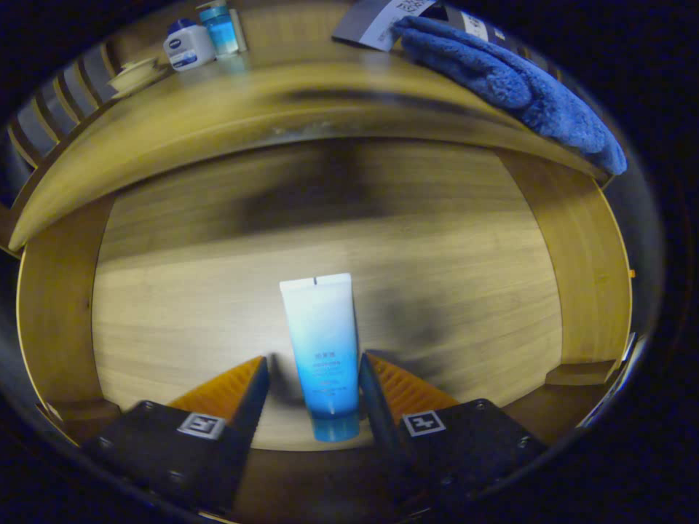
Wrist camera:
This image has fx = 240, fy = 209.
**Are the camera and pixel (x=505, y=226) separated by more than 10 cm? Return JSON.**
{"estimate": true}

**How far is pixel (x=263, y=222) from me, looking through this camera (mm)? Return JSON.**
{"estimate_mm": 191}

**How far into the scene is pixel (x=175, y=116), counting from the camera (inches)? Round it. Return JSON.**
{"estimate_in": 3}

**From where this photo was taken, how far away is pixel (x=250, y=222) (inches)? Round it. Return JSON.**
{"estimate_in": 7}

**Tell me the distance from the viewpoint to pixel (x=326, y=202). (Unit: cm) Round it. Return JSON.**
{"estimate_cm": 20}

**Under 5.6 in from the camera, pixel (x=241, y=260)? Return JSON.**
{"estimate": false}

